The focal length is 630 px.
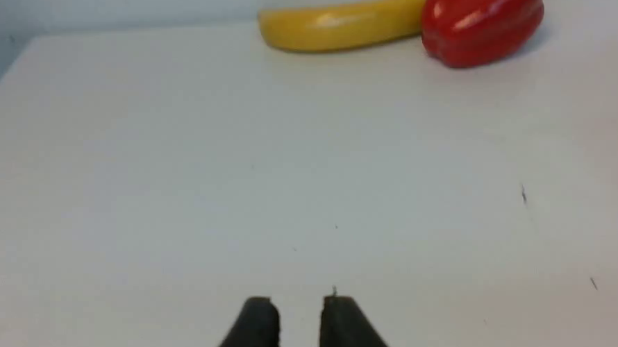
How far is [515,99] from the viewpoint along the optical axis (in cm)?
43.8

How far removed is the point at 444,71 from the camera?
18.67 inches

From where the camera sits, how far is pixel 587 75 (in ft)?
1.48

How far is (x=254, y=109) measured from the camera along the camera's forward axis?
18.03 inches

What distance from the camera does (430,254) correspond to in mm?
336

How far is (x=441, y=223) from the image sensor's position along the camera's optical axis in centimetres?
35.4

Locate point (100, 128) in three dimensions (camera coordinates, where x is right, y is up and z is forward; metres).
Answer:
(-0.153, 0.033, 0.456)

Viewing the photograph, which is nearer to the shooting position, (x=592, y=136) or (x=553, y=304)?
(x=553, y=304)

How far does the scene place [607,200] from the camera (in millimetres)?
356

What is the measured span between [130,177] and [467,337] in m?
0.23

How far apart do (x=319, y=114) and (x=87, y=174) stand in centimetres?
16.4

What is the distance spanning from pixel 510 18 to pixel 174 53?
0.27m

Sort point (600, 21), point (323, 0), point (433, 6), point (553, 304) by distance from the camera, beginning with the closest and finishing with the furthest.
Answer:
point (553, 304), point (433, 6), point (600, 21), point (323, 0)

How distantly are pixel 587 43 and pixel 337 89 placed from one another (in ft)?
0.63

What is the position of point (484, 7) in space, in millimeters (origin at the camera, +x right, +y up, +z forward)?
(121, 115, 443)

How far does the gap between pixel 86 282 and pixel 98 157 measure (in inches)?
4.58

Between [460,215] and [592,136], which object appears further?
[592,136]

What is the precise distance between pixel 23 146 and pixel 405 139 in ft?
0.89

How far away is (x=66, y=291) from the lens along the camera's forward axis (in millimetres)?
336

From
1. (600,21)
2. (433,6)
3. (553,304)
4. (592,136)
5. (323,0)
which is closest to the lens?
(553,304)

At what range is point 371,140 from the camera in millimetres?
418

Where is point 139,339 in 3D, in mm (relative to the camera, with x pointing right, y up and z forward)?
(-85, -83, 309)

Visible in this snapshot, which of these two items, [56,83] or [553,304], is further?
[56,83]
